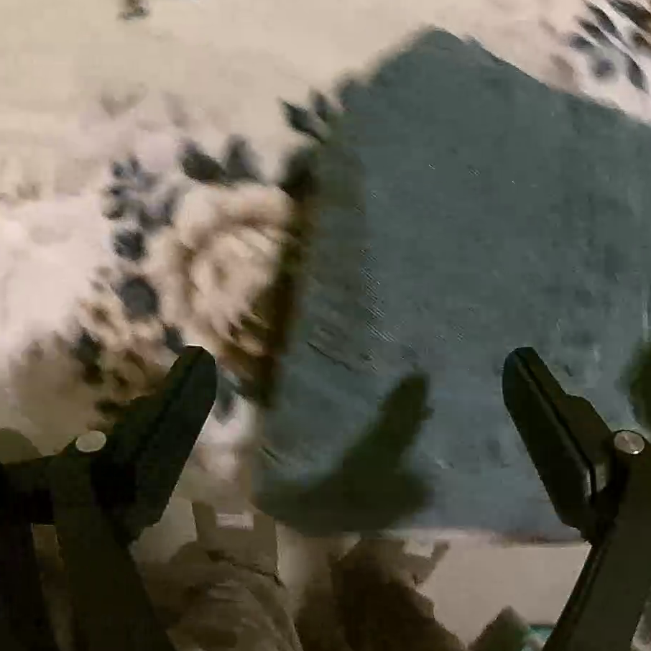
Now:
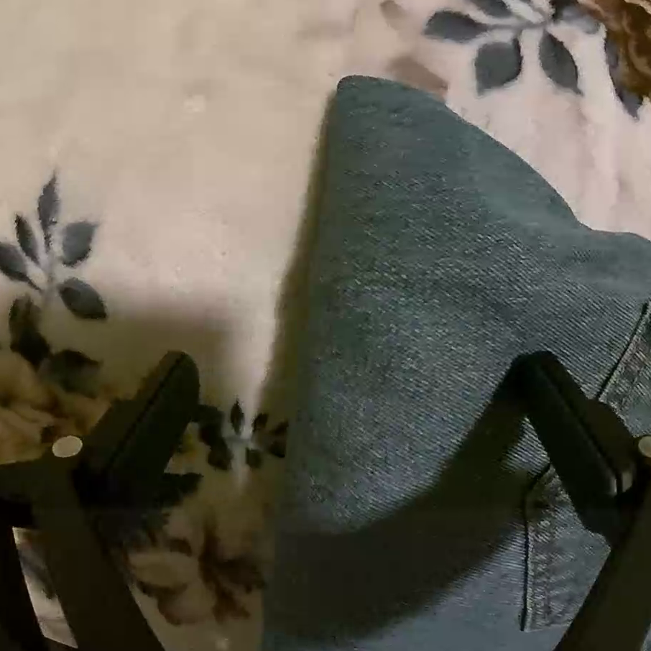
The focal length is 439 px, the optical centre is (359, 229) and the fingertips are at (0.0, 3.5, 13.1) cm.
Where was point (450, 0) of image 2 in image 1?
[576, 28]
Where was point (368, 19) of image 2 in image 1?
[534, 31]
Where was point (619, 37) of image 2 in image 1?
out of view
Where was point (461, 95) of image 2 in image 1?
[583, 80]
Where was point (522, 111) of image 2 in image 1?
[616, 95]
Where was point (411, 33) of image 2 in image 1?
[557, 42]
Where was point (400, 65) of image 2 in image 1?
[552, 57]
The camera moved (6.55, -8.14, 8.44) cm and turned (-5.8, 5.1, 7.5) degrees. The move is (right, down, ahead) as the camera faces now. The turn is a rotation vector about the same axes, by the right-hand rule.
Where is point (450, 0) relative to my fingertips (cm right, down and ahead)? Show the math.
Match in image 1: (576, 28)
Lens distortion: too large to triangulate
Estimated depth ≈ 14.8 cm
Right of the camera ≈ 3.5 cm
Down from the camera ≈ -8.7 cm
From the fingertips = (right, down, depth) − fingertips = (3.5, -8.7, 14.8) − (0.0, 3.5, 13.1) = (3.5, -12.2, 1.7) cm
Between the fingers? no
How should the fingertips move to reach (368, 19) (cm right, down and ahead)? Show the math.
Match in image 1: (534, 31)
Lens distortion: too large to triangulate
Estimated depth ≈ 14.1 cm
Right of the camera ≈ 0.3 cm
Down from the camera ≈ -7.3 cm
From the fingertips = (right, down, depth) − fingertips = (0.3, -7.3, 14.1) − (0.0, 3.5, 13.1) = (0.3, -10.8, 1.0) cm
Between the fingers? no
